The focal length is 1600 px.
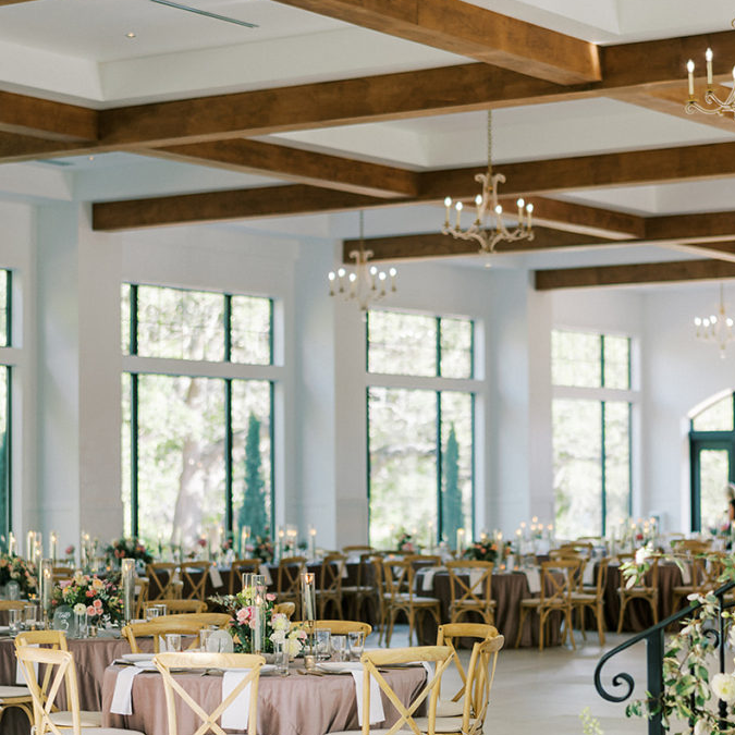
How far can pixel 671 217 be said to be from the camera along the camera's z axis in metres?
16.1

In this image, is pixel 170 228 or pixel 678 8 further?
pixel 170 228

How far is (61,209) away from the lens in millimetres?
15598

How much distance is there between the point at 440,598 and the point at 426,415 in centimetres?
564

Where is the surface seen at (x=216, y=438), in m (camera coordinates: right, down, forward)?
(-1.68, 0.78, 17.86)

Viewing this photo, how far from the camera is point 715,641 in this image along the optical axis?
17.5 feet

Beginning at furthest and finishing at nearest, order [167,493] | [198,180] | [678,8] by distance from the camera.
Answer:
[167,493]
[198,180]
[678,8]

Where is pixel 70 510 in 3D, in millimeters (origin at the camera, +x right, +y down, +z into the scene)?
(-2821, 1352, 15375)

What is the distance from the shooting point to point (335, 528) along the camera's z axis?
1810 cm

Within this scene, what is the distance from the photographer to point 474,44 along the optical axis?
26.7 feet

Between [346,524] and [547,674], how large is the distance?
5.38 m

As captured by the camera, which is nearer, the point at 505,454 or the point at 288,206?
the point at 288,206

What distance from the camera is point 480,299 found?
21.2 meters

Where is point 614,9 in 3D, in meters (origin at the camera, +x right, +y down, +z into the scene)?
(1.39, -2.02, 8.92)

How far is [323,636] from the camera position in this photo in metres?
7.95

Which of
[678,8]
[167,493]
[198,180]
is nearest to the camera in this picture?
[678,8]

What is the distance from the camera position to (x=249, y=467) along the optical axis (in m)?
18.2

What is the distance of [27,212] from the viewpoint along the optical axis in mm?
15810

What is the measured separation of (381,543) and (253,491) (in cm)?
225

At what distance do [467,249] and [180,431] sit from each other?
146 inches

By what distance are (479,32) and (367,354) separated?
37.9ft

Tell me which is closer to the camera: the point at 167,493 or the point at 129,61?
the point at 129,61

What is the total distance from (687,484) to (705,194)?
368 inches
